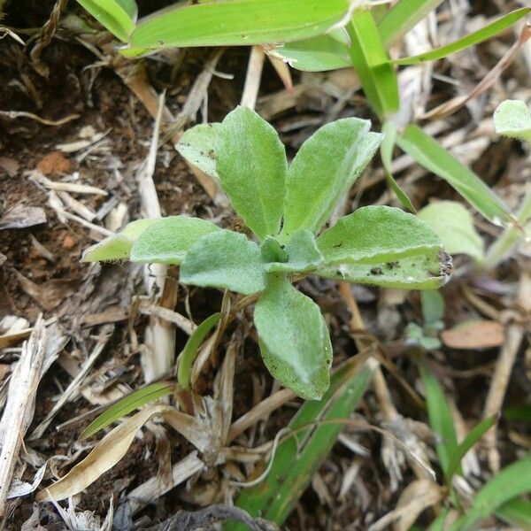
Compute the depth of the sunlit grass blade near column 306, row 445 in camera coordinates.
16.6cm.

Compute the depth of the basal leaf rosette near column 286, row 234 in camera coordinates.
14.8cm.

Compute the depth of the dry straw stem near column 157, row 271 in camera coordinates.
16.0cm.

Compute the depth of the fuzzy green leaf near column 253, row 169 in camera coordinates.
14.4cm.

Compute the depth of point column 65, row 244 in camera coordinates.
16.1cm.

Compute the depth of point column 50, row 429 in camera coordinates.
15.1cm.

